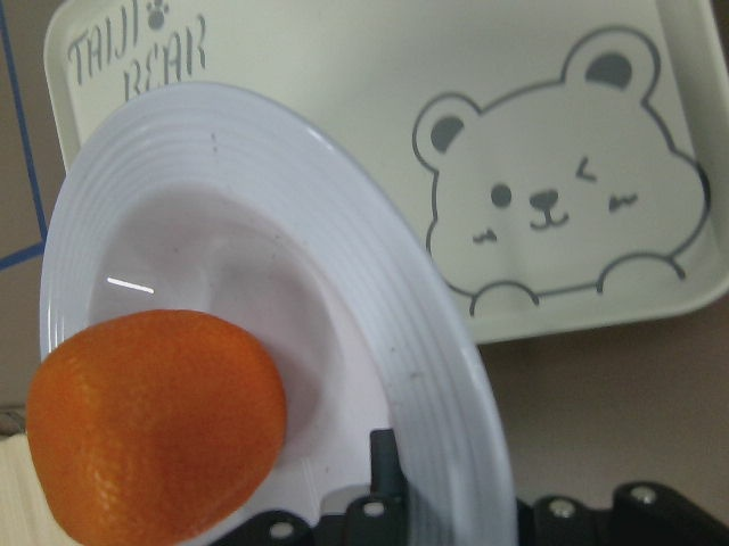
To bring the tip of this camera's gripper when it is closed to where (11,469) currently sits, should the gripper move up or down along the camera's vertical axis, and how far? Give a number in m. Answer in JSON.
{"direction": "down", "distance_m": 0.115}

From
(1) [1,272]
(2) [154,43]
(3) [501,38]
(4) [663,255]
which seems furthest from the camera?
(1) [1,272]

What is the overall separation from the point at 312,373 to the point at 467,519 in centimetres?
7.5

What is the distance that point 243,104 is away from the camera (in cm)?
13.4

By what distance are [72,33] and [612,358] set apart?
39.7 centimetres

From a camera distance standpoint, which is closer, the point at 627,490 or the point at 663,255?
the point at 627,490

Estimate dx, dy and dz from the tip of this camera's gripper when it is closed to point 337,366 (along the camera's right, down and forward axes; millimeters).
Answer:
(-21, -28, 7)

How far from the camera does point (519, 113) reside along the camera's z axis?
22.5cm

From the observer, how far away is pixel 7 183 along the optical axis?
0.434m

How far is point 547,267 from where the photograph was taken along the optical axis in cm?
22.5

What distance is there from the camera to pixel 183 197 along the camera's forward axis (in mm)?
160

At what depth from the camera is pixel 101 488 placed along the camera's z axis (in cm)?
12.9

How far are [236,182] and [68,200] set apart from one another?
0.088 meters

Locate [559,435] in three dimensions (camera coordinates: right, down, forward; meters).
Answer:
(0.084, 0.071, 0.231)

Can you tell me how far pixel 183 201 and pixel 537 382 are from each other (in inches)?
6.50

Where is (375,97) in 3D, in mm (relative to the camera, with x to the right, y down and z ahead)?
(4, -85, 257)

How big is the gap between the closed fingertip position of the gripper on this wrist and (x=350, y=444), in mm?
19

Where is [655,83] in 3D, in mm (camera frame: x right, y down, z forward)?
(109, -72, 199)

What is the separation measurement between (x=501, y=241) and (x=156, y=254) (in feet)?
0.466

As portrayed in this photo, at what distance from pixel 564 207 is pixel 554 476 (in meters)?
0.118

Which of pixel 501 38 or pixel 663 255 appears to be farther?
pixel 501 38

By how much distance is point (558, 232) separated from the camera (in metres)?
0.222

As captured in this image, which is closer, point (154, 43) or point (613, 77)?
point (613, 77)

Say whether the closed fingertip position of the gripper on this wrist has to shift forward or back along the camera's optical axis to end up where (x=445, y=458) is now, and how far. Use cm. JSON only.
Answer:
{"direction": "back", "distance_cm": 4.5}

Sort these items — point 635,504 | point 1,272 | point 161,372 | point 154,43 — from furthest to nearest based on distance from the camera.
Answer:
point 1,272 → point 154,43 → point 161,372 → point 635,504

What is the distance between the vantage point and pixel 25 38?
40.5 cm

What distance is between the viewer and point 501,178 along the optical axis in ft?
0.759
